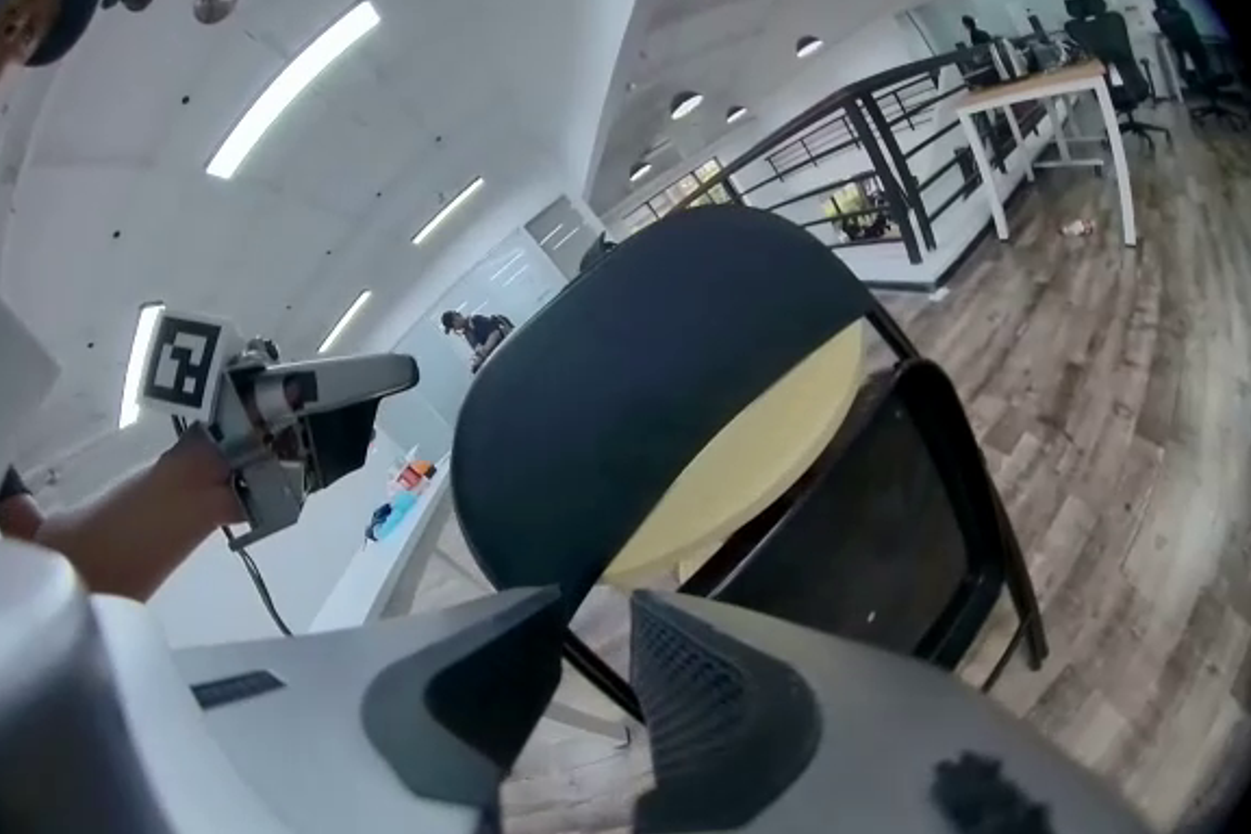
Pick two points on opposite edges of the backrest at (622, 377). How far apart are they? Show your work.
True size ~ 17.5 cm
Endpoints: (549, 305), (697, 452)
Size in pixels = sqrt((697 - 549)**2 + (452 - 305)**2) = 209 px
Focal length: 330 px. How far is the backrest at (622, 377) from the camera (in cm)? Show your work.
Depth = focal length * true size / size in pixels = 330 * 17.5 / 209 = 27.6 cm
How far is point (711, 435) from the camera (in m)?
0.276
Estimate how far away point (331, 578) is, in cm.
317.7
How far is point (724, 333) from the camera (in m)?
0.269
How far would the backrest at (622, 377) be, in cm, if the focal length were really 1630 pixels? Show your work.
Depth = focal length * true size / size in pixels = 1630 * 17.5 / 209 = 136.5 cm
